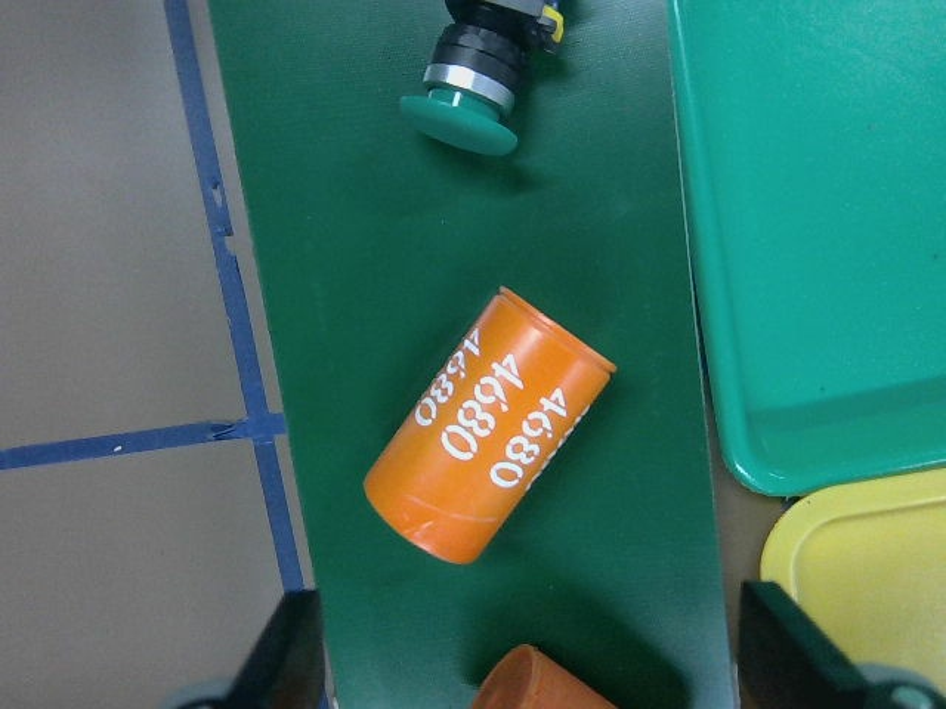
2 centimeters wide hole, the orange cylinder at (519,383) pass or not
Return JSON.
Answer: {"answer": false}
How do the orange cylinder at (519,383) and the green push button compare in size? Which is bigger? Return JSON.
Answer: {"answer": "orange cylinder"}
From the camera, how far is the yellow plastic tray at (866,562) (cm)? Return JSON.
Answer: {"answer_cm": 32.2}
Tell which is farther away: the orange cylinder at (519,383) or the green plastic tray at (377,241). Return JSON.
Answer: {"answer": "green plastic tray"}
